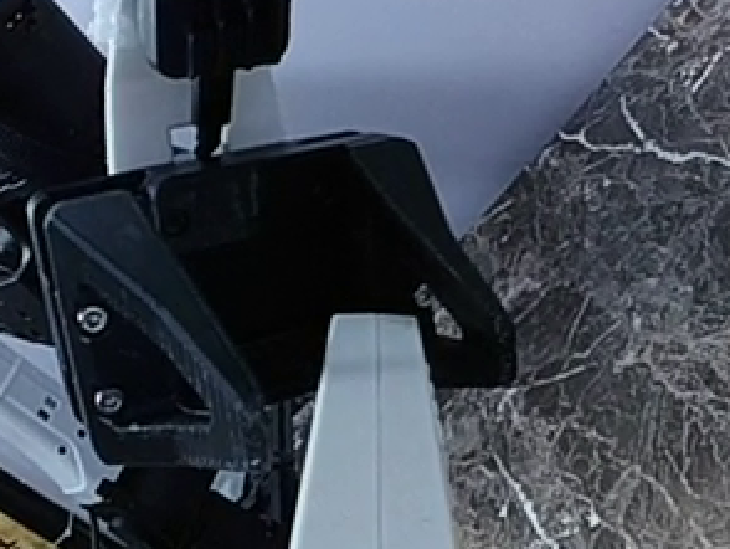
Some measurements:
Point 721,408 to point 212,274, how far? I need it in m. 0.266 metres
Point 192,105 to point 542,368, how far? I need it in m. 0.357 metres
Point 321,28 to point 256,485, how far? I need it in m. 0.384 metres
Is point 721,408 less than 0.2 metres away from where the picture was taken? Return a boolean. false
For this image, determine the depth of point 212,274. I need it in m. 0.220 metres
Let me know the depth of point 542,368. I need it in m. 0.517 metres
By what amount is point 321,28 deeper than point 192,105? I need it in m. 0.471 metres
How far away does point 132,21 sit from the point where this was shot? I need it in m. 0.200 metres
